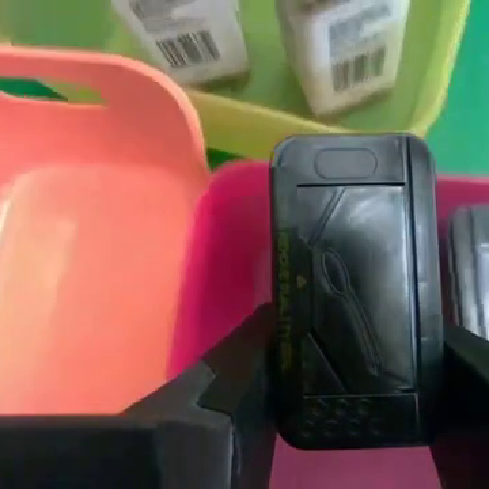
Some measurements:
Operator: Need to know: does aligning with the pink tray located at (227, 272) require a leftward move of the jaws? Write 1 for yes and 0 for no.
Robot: 1
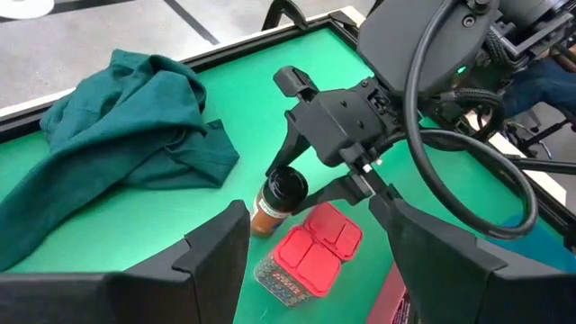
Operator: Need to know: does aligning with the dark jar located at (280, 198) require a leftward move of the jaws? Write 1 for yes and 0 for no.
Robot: 1
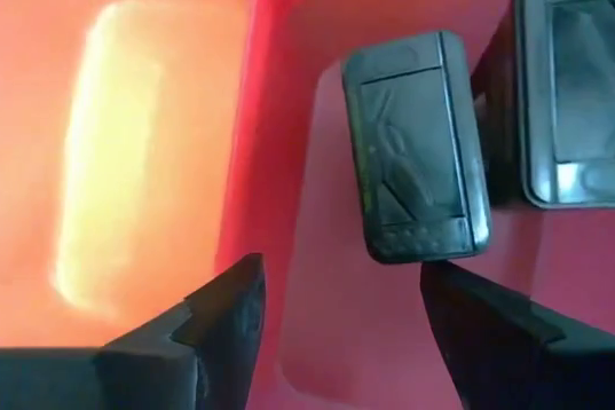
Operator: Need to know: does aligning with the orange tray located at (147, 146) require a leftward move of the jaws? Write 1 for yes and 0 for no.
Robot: 1
